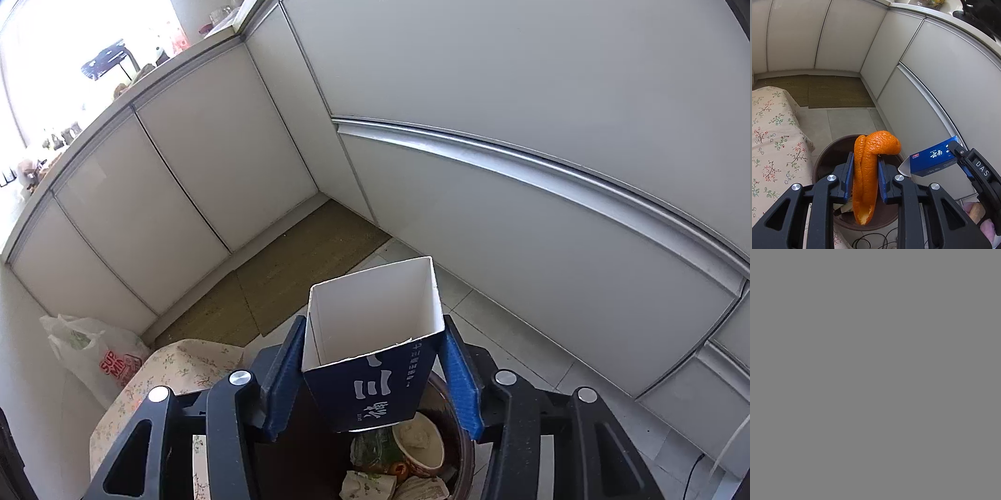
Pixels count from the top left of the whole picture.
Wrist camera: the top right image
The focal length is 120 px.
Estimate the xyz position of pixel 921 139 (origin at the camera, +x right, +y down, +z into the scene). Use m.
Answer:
(0.208, 0.067, 0.514)

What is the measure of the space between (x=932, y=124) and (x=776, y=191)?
22.37 inches

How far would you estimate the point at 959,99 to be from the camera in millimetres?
349

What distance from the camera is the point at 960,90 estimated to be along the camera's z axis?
33.8 centimetres

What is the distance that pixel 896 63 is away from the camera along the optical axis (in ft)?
1.962

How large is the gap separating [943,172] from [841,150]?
0.413 metres

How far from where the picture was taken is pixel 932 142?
463 millimetres

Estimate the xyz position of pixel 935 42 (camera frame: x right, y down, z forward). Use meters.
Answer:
(0.268, -0.355, 0.376)

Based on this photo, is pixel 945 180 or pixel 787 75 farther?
pixel 787 75

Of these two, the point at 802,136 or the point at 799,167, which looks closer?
the point at 799,167

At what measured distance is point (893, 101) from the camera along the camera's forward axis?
0.656 metres

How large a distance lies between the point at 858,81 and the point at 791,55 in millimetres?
634

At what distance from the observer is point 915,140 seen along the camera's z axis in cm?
54.3

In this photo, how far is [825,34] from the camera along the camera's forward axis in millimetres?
572

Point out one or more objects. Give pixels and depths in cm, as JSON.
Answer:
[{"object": "woven mat", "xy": [829, 92], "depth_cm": 79.2}, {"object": "dark blue carton", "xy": [933, 159], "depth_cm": 18.8}, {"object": "brown bin", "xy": [821, 162], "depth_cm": 24.1}, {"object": "long orange peel", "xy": [867, 172], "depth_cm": 9.9}]

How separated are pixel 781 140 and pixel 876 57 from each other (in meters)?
0.784

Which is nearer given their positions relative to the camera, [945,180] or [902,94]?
[945,180]

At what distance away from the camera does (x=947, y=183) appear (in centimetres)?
38.3
